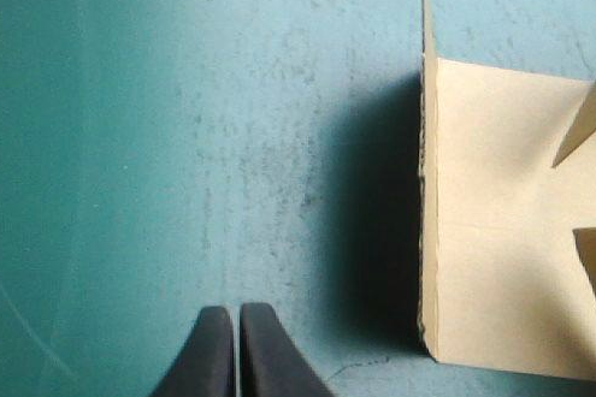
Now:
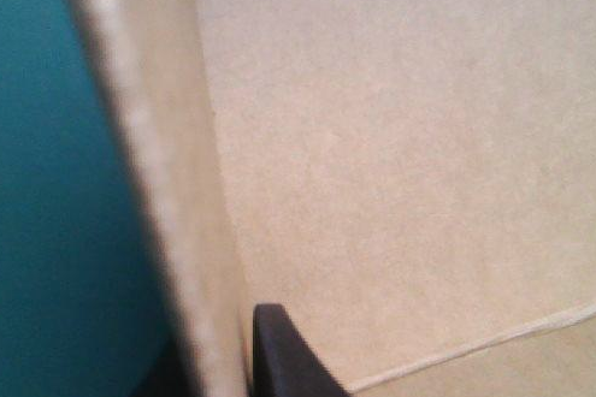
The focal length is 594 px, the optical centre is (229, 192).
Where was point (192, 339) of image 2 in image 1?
moved
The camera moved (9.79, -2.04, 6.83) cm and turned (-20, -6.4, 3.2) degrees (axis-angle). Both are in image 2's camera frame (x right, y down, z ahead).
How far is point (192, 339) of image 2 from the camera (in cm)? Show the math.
Same point in image 1: it moved, so can't triangulate
Depth ≈ 7.1 cm
